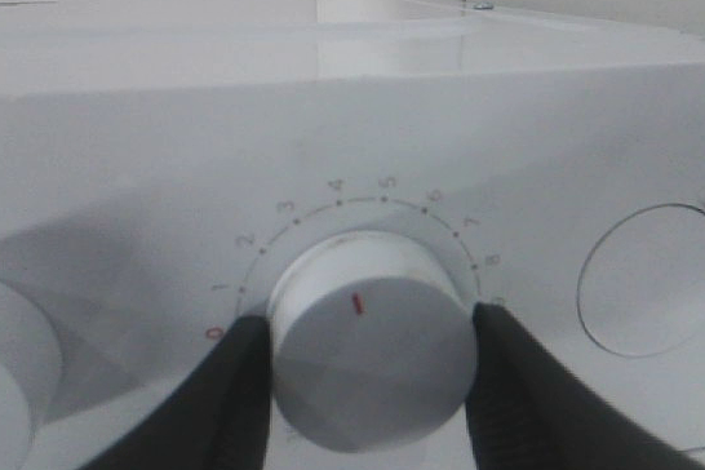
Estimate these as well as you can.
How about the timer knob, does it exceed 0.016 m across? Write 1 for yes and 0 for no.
1
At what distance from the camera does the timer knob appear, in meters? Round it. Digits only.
0.11
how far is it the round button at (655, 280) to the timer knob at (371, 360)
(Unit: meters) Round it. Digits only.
0.06
